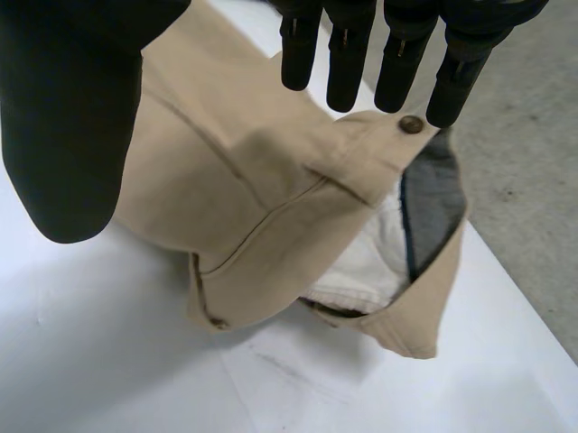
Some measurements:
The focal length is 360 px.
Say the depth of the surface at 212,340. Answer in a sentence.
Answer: The distance between the camera and the surface at 212,340 comes out to 22.2 centimeters.
